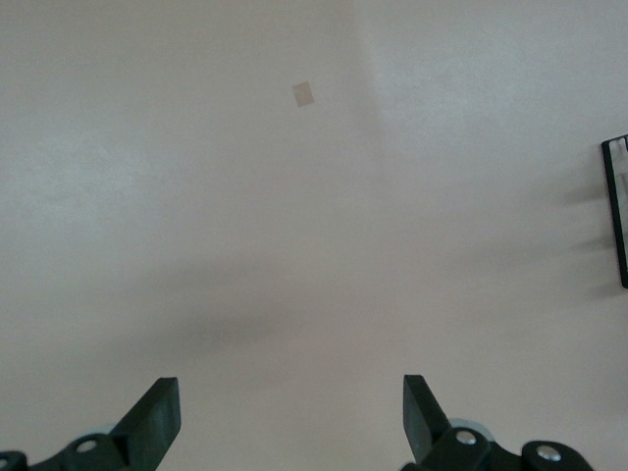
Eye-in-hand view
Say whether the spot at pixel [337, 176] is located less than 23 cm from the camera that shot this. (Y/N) N
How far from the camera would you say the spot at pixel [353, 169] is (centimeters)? 53.9 cm
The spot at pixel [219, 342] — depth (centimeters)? 58.4 cm
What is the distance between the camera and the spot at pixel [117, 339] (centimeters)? 58.3 cm
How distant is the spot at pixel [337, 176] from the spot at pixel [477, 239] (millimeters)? 226 mm
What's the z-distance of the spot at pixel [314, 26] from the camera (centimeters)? 50.8 cm
